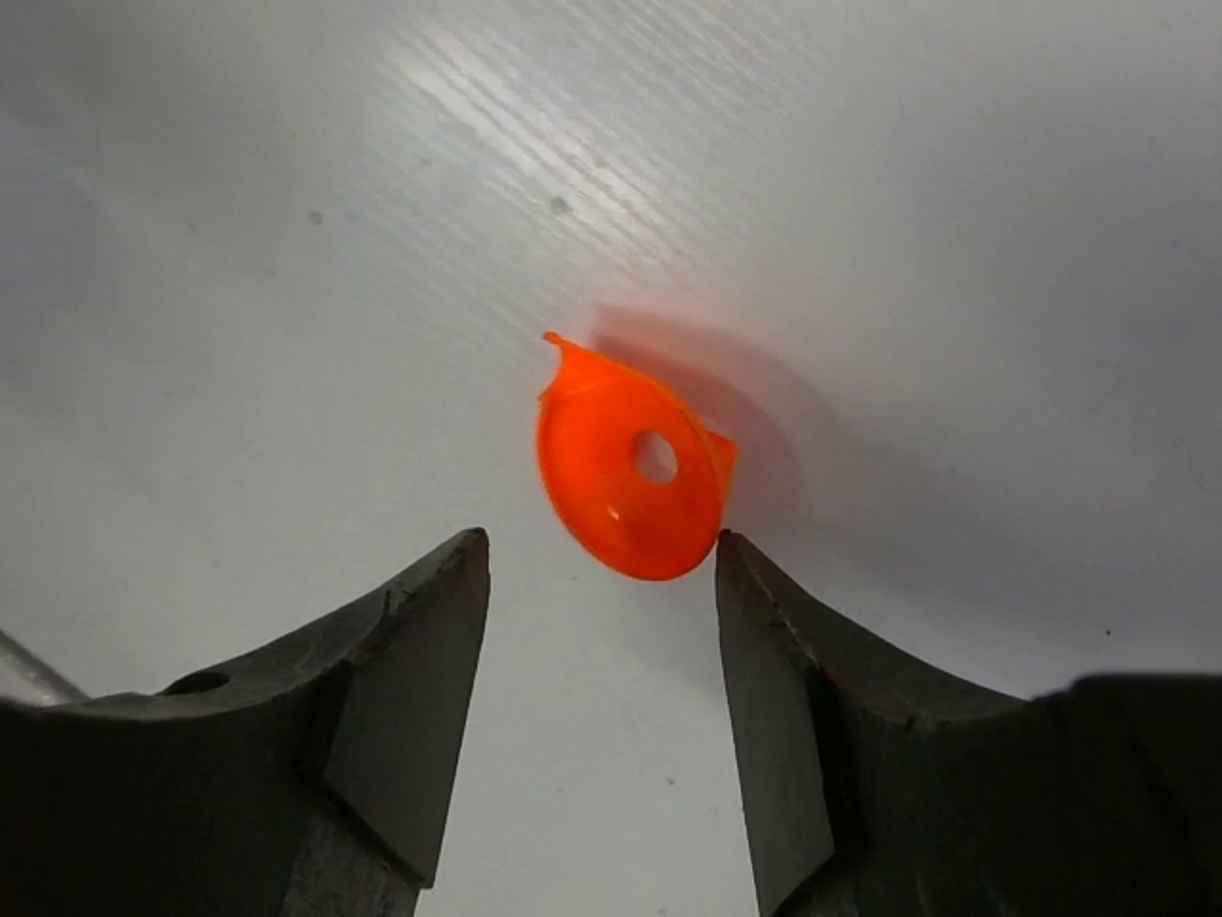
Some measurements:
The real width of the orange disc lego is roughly 4.3 cm.
